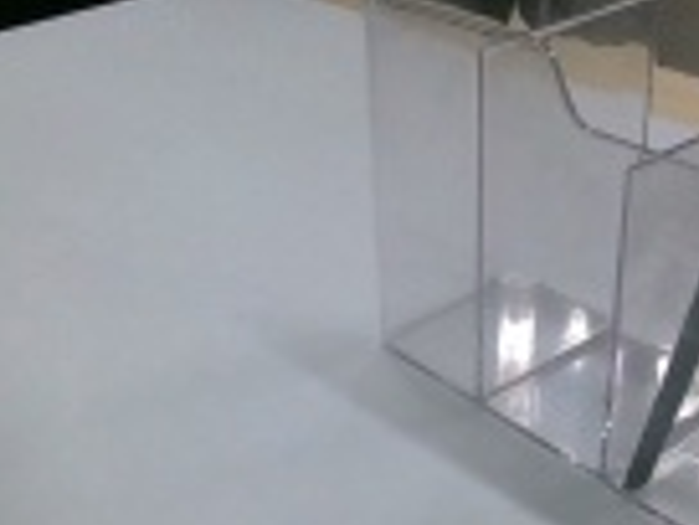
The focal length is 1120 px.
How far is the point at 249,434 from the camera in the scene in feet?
0.922

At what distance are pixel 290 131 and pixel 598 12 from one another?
21.6 centimetres

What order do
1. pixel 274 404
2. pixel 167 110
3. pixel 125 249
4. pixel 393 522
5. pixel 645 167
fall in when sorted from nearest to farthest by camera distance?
pixel 645 167, pixel 393 522, pixel 274 404, pixel 125 249, pixel 167 110

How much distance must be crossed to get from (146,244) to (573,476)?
17.7 cm

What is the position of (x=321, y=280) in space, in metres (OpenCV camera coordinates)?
(-0.009, 0.006, 0.350)

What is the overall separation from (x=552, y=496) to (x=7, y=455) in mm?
135

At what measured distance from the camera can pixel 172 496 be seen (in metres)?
0.261

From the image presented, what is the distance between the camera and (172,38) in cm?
57.8

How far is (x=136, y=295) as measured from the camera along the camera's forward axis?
0.347m

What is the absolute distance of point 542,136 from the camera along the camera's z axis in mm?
234

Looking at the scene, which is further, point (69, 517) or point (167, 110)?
point (167, 110)

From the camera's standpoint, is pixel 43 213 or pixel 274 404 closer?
pixel 274 404

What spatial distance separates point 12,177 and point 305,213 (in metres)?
0.122

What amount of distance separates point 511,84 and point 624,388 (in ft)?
0.224

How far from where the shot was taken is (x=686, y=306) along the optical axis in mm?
217

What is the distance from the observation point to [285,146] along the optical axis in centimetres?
44.6

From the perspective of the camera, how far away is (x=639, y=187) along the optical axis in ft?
0.711

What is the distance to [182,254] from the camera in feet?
1.217

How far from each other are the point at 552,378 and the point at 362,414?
5.3 cm

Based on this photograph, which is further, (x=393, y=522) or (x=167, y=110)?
(x=167, y=110)

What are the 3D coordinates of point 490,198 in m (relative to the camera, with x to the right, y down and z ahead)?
(0.032, -0.014, 0.253)

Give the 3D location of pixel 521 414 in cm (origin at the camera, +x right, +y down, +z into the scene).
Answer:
(4.2, 3.7, 27.2)

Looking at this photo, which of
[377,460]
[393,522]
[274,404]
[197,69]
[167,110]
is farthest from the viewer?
[197,69]
